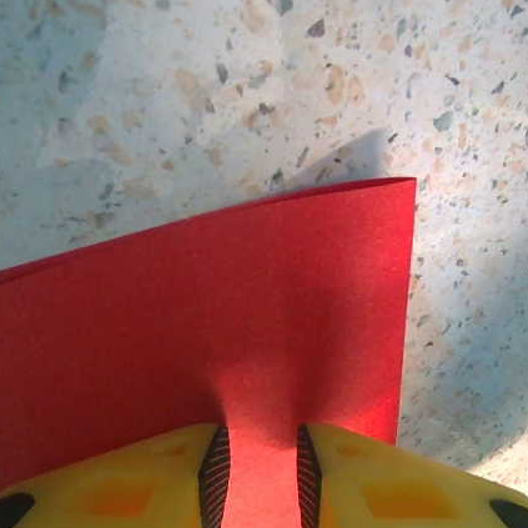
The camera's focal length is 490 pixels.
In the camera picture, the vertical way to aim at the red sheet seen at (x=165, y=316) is up.
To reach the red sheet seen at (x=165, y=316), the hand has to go left.
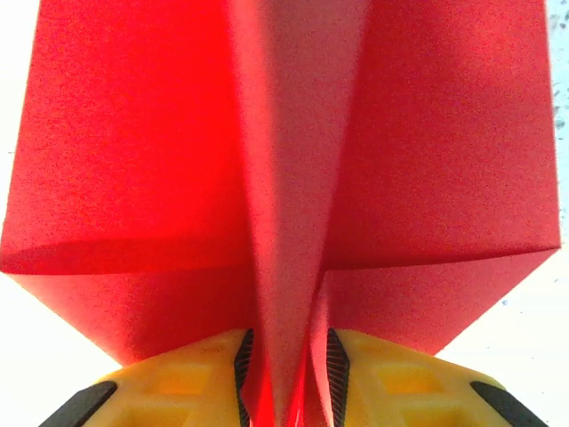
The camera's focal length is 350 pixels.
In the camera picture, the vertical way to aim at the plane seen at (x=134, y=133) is up.
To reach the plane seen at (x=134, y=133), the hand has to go left.
